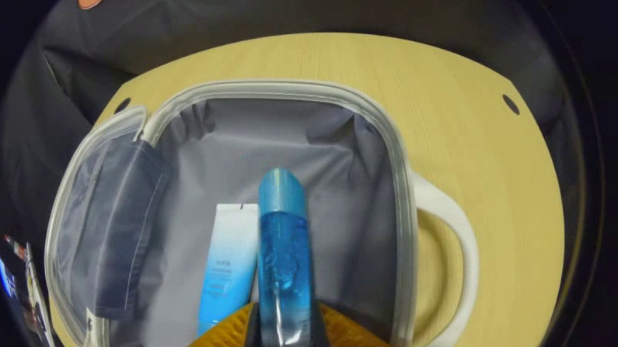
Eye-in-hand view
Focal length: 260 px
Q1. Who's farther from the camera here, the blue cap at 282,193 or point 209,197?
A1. Point 209,197.

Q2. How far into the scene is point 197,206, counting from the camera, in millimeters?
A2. 228 mm.

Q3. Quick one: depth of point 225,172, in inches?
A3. 9.7 in.

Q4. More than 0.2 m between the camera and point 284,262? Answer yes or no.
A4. No.

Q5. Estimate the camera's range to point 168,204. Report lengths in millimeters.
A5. 222 mm.

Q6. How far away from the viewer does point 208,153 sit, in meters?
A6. 0.256 m.

